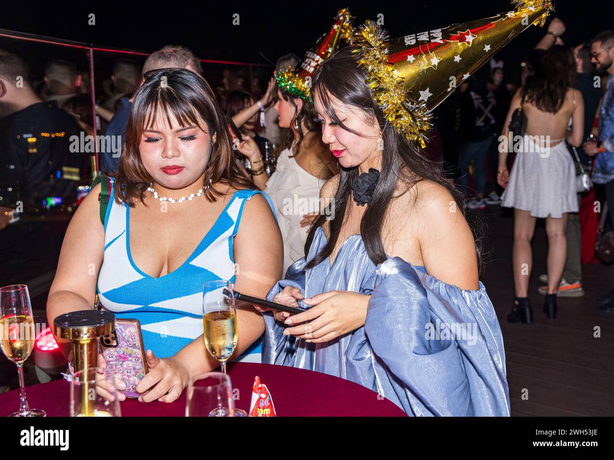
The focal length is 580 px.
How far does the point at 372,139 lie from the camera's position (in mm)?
1765

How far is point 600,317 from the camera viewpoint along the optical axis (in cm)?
432

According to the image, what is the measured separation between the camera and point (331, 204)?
6.75ft

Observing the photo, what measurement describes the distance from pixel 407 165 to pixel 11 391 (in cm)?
126

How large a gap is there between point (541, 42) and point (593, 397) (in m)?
2.92

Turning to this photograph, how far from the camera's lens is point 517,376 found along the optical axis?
135 inches

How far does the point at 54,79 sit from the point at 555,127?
3732mm

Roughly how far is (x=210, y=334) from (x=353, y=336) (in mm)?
519

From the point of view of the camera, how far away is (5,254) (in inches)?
116

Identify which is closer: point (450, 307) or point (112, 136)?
point (450, 307)

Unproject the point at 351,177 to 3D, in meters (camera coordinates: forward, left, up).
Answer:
(2.03, -0.16, 0.19)

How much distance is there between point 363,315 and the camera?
1557 mm

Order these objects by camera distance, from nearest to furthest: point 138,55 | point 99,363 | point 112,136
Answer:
point 99,363 → point 112,136 → point 138,55

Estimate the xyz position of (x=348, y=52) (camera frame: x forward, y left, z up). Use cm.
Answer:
(179, -13, 55)

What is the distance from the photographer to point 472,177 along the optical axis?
944cm

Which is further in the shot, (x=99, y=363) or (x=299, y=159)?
(x=299, y=159)

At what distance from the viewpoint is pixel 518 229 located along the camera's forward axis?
14.4 feet

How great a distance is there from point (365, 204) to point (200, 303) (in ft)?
2.01

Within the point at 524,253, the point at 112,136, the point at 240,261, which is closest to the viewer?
the point at 240,261

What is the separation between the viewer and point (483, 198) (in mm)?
9202

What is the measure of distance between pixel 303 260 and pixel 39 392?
3.03ft

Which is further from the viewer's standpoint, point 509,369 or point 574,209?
point 574,209

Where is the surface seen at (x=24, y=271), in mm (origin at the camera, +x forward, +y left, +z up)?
(3586, 1758, -260)
